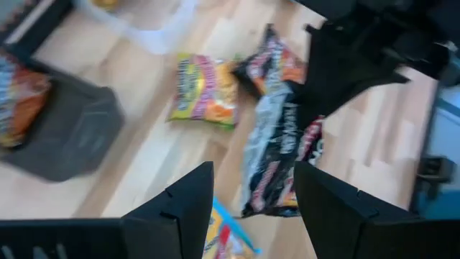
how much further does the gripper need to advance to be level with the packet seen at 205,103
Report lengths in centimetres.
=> Around 27.1 cm forward.
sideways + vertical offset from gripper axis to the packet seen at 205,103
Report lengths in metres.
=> It's 0.054 m to the left and 0.030 m down in the gripper's frame.
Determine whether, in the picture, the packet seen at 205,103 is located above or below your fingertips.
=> The packet seen at 205,103 appears above the fingertips in the picture.
